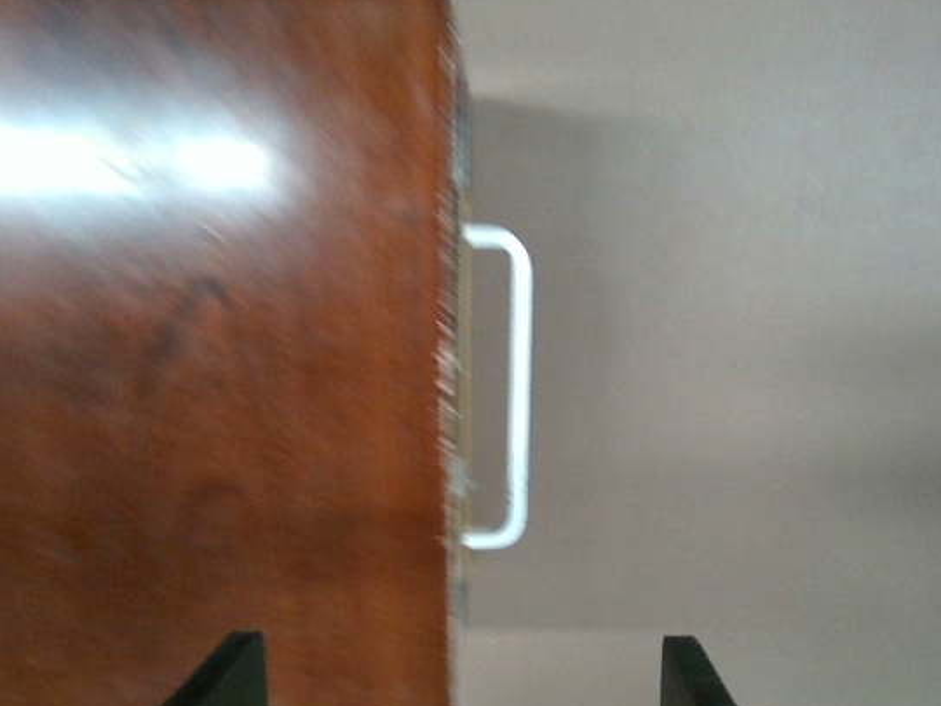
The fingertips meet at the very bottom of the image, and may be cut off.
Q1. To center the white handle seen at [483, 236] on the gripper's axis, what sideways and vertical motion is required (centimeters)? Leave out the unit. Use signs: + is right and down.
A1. -0.1, -13.6

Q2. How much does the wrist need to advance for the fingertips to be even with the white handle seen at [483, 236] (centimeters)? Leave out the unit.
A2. 17.9

